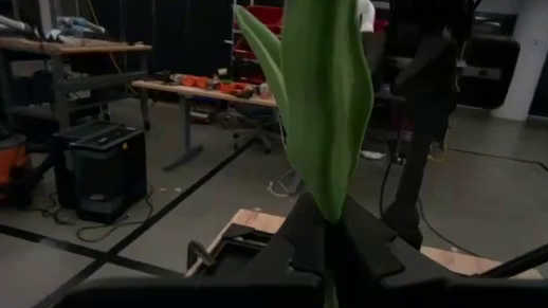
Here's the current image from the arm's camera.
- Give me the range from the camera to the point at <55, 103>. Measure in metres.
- approx. 3.231 metres
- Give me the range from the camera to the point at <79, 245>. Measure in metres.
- approx. 2.160 metres
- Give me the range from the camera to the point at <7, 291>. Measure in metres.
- approx. 1.773 metres
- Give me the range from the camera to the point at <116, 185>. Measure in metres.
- approx. 2.402 metres
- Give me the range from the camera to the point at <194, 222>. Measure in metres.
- approx. 2.474 metres
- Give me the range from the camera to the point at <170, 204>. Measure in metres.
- approx. 2.687 metres
